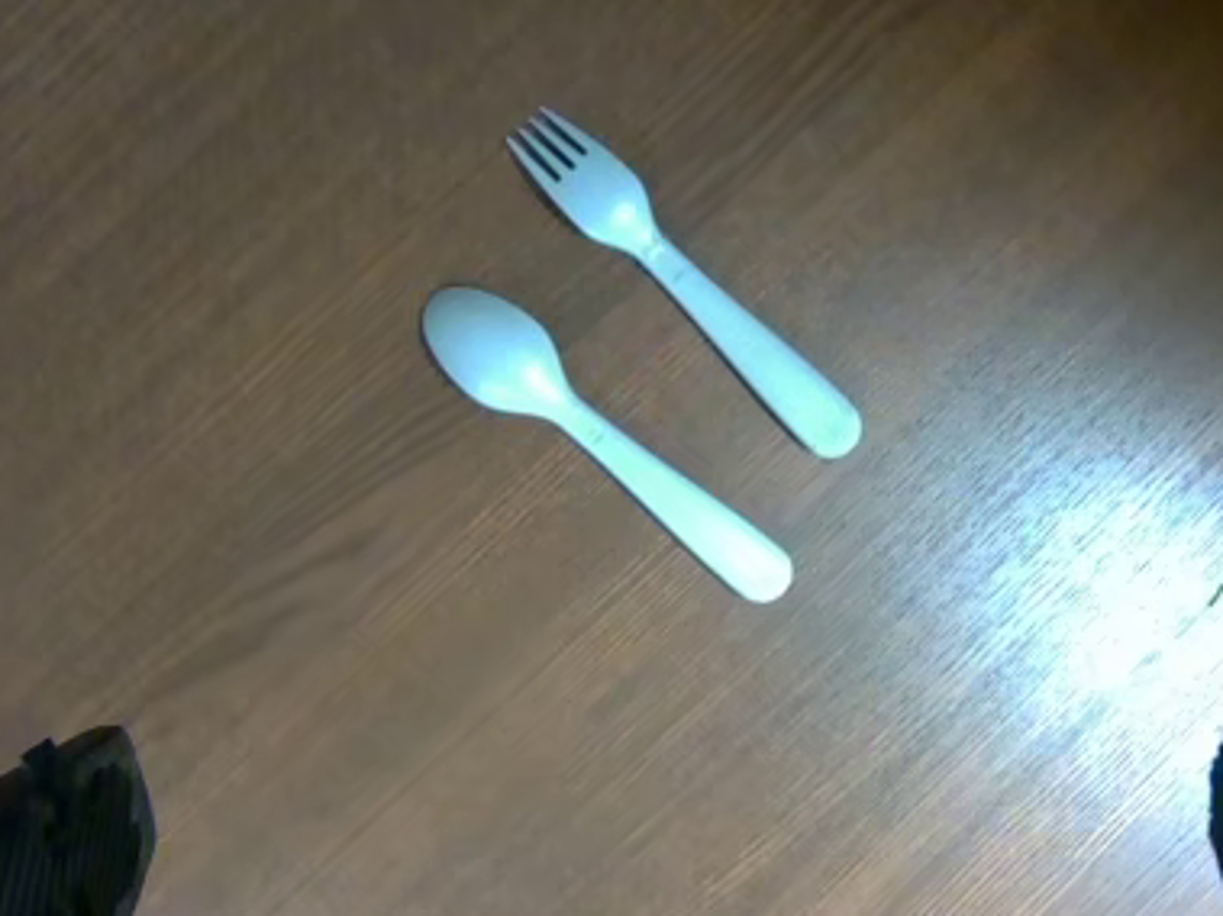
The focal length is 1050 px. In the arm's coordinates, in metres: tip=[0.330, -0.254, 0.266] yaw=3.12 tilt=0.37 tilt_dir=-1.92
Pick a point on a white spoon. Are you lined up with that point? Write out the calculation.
White spoon: pixel (492, 346)
Spot straight below the gripper: (559, 443)
Gap right in the picture ≈ -0.023 m
Gap up in the picture ≈ 0.035 m
Picture right, in the arm's axes = (cos(yaw), sin(yaw)) = (cos(3.12), sin(3.12)) = (-1.000, 0.022)
Picture up, in the arm's axes = (-sin(yaw), cos(yaw)) = (-0.022, -1.000)
Move = gap right × picture right + gap up × picture up = -0.023 × (-1.000, 0.022) + 0.035 × (-0.022, -1.000) = (0.022, -0.036) m
New position = tip + move = (0.330, -0.254) + (0.022, -0.036) = (0.352, -0.290) m
Length of the move = √(0.022² + (-0.036)²) = 0.042 m
Lined up (within 0.02 m)? 0.042 ≥ 0.02, so no
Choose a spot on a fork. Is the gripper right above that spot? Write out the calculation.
Fork: pixel (566, 159)
Spot straight below the gripper: (559, 443)
Gap right in the picture ≈ 0.002 m
Gap up in the picture ≈ 0.097 m
Picture right, in the arm's axes = (cos(yaw), sin(yaw)) = (cos(3.12), sin(3.12)) = (-1.000, 0.022)
Picture up, in the arm's axes = (-sin(yaw), cos(yaw)) = (-0.022, -1.000)
Move = gap right × picture right + gap up × picture up = 0.002 × (-1.000, 0.022) + 0.097 × (-0.022, -1.000) = (-0.004, -0.097) m
New position = tip + move = (0.330, -0.254) + (-0.004, -0.097) = (0.326, -0.351) m
Length of the move = √((-0.004)² + (-0.097)²) = 0.097 m
Lined up (within 0.02 m)? 0.097 ≥ 0.02, so no
